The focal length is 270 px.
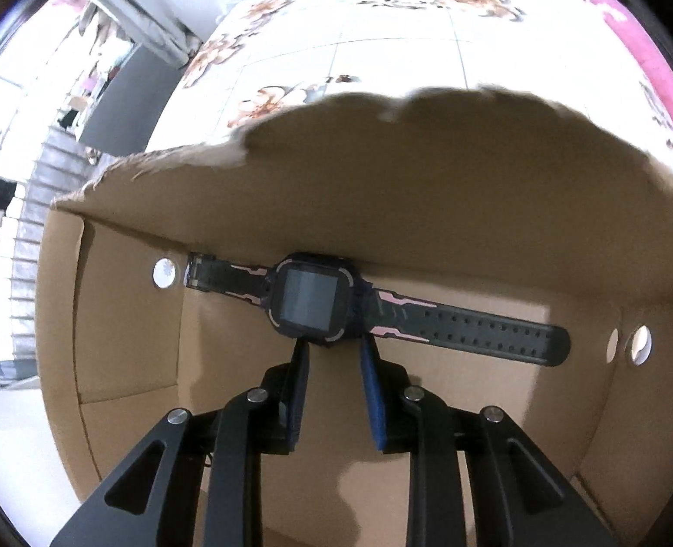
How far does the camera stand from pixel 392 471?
11.1 cm

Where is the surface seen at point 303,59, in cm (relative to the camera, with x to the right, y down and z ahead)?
(-2.6, -17.6, 16.7)

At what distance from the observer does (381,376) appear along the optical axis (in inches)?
3.52

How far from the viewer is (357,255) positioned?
10.9 centimetres

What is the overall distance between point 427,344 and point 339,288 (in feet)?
0.158

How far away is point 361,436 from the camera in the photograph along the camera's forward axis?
119 mm

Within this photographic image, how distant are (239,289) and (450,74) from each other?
0.193 metres

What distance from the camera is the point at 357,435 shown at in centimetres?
11.9

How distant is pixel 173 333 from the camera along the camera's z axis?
0.159 m

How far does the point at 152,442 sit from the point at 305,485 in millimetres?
115

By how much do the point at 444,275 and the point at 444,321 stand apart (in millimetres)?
21

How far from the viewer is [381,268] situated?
0.396ft

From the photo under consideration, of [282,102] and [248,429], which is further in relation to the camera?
[282,102]

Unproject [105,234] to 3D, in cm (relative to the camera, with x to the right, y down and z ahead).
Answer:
(-12.7, -2.3, 10.5)

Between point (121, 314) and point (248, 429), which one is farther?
point (121, 314)

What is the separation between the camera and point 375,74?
0.145m

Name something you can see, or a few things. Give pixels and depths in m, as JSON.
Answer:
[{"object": "black watch", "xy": [311, 299], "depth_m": 0.119}, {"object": "cardboard box", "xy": [132, 322], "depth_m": 0.128}]

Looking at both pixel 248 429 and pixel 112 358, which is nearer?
pixel 248 429
